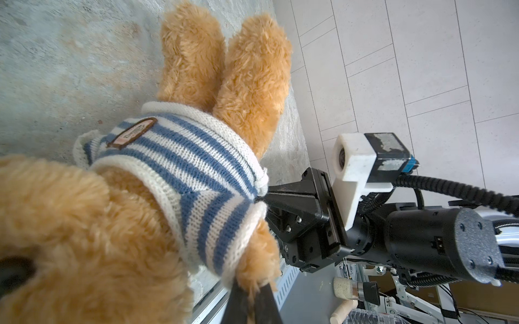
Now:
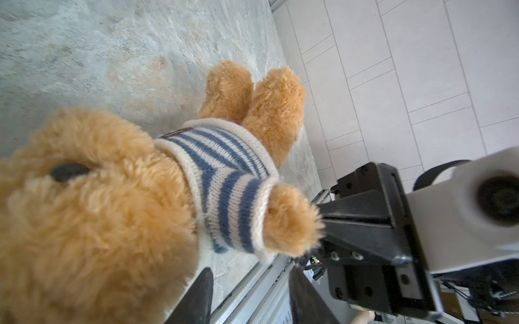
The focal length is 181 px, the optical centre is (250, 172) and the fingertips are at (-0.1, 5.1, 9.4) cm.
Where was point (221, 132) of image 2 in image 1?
[194, 128]
